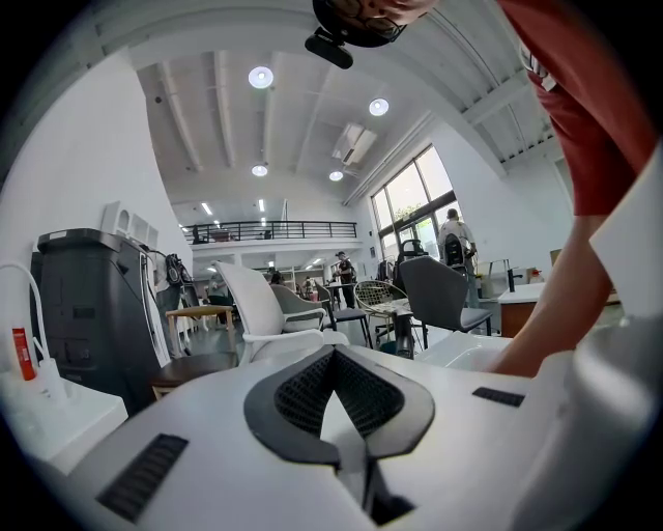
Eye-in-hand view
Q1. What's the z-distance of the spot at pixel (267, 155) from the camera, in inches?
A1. Looks like 175.6 in.

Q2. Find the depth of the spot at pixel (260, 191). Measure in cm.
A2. The depth is 519.0 cm.

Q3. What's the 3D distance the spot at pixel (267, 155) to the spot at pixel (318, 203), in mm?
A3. It's about 2729 mm.

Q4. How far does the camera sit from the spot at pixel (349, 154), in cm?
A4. It's about 405.4 cm away.

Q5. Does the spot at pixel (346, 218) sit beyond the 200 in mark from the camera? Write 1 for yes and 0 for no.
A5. 1

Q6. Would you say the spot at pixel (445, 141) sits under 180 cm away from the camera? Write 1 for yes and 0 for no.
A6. 0

